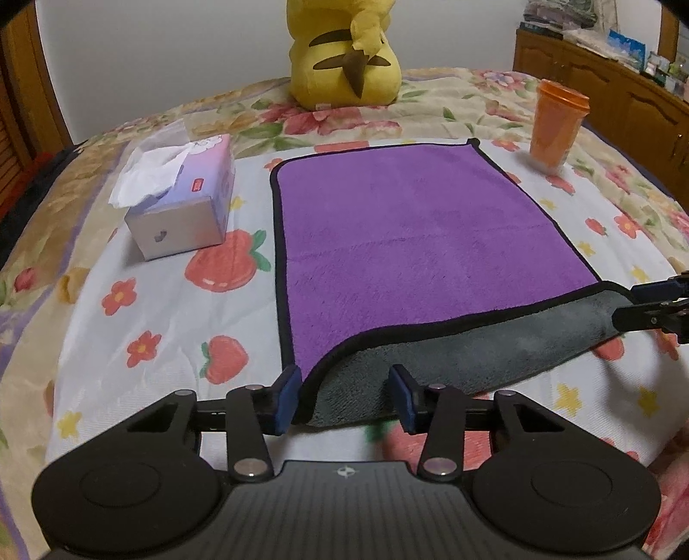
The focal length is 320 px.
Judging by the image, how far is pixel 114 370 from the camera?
0.638ft

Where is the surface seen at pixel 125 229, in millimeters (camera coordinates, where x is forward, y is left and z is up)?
(302, 259, 81)

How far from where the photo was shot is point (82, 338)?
0.696 feet

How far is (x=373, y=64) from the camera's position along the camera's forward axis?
0.497 meters

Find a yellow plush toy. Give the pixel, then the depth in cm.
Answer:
(344, 56), 46.4 cm

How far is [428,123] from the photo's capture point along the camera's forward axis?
1.706 feet

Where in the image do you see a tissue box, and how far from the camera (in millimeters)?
[185, 206], 244 millimeters

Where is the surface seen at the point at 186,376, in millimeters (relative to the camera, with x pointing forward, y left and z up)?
(196, 111, -53)

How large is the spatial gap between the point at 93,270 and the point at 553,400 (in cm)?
43.4

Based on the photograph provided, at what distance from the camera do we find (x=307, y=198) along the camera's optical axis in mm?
319

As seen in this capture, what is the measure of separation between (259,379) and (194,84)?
1626mm

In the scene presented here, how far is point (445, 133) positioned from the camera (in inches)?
19.25

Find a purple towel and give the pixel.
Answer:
(409, 232)

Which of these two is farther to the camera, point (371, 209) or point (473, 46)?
point (473, 46)

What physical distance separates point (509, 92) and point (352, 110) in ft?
1.873

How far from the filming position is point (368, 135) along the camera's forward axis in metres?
0.483

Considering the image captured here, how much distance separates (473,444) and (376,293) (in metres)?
0.127

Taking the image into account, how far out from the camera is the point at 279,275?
0.251 metres

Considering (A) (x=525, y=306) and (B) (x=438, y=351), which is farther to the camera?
(A) (x=525, y=306)

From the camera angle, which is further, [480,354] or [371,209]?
[371,209]
